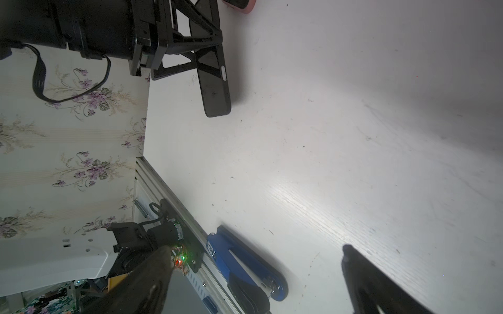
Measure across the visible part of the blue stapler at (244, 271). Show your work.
Real size ≈ 13.7 cm
Edge pixels: (213, 233), (268, 300)
Size in pixels = √((268 − 213)² + (300 − 233)²) = 87 px
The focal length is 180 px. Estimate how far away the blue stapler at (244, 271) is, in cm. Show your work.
Distance from the camera = focal length × real size ÷ size in pixels = 180 × 13.7 ÷ 87 = 28.3 cm
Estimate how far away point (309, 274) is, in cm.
23.8
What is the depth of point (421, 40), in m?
0.155
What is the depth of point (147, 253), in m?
0.356
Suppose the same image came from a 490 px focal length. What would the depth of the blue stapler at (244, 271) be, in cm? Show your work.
Distance from the camera = focal length × real size ÷ size in pixels = 490 × 13.7 ÷ 87 = 77.2 cm
